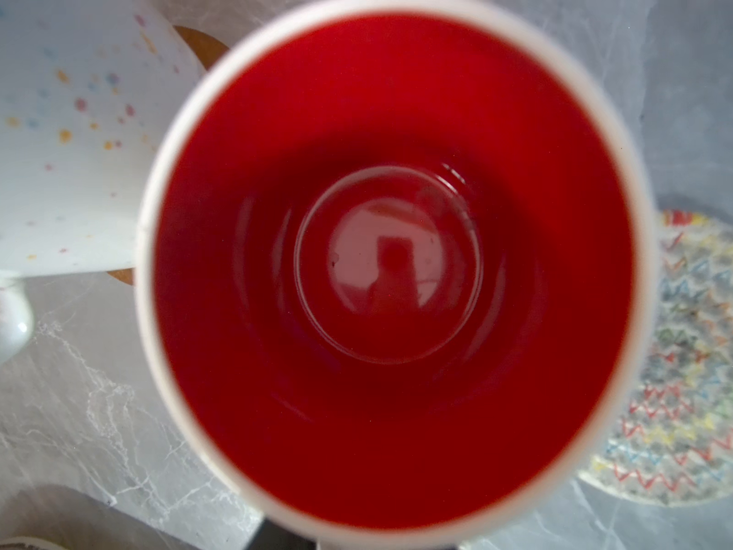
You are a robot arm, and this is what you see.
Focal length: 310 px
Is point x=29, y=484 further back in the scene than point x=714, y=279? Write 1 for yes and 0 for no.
1
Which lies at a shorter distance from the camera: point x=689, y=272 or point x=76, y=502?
point x=689, y=272
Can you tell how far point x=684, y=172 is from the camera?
approx. 12.5 centimeters
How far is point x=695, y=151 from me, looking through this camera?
approx. 12.4 centimeters
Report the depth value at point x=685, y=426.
approx. 12.3 centimeters
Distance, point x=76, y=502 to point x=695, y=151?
approx. 32.0 centimeters
